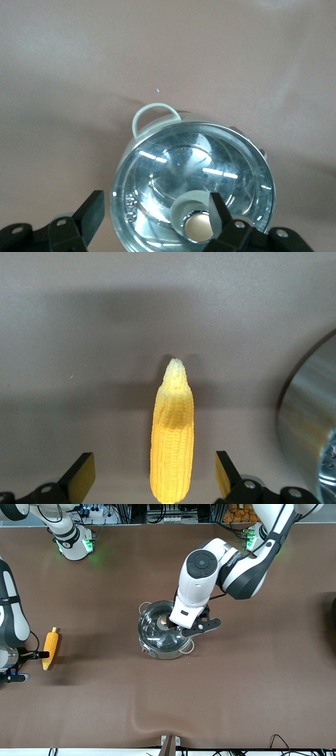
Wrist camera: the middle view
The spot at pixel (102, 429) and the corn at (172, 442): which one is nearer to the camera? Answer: I'd say the corn at (172, 442).
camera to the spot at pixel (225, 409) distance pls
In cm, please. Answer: 24.2 centimeters.
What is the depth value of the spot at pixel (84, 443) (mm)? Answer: 270 millimeters.
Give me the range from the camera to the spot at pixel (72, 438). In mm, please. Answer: Roughly 268 millimeters.
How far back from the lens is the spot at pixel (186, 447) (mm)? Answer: Estimated at 217 millimeters.
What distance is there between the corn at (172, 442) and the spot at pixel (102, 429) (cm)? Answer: Around 10.2 centimeters.
